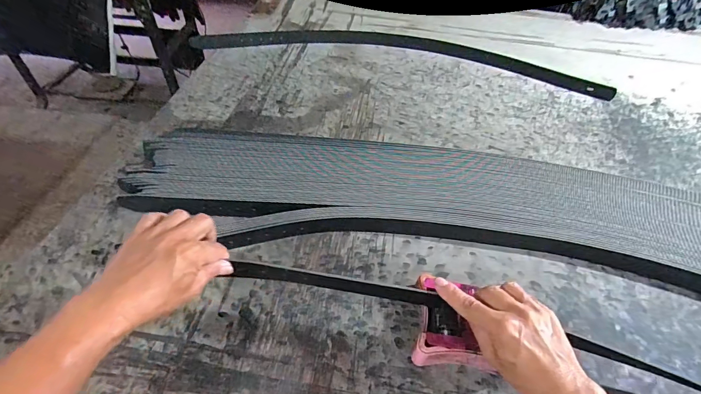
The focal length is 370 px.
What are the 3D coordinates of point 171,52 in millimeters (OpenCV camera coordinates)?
(-915, -738, 1887)

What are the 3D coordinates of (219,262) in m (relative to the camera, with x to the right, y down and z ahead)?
(-0.143, 0.072, 0.401)

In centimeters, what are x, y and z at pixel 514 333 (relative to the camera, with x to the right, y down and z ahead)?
(15.4, 12.9, 34.6)

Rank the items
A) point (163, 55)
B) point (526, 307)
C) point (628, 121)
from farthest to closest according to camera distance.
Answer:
point (163, 55) > point (628, 121) > point (526, 307)

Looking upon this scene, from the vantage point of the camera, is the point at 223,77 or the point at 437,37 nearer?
the point at 223,77

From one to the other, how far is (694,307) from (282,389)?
21.39 inches

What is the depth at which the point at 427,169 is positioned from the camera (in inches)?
24.01

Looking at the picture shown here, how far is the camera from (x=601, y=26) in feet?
3.351

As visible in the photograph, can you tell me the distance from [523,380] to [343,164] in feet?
1.278

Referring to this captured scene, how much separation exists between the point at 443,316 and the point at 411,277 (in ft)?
0.277

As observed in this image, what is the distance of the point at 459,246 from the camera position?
0.548 metres

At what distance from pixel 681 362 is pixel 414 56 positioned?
0.770 metres

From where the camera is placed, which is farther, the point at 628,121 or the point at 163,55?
the point at 163,55

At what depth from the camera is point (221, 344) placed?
0.432 meters

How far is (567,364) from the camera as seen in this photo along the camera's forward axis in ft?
1.130

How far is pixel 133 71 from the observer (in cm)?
217.0

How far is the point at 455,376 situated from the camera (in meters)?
0.424

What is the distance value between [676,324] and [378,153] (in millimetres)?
469

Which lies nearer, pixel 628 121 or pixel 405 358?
pixel 405 358

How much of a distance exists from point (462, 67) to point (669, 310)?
0.630m

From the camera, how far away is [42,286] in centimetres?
46.0

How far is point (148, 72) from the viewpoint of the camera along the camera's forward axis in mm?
2232

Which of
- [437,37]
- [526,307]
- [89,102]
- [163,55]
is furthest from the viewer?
[89,102]
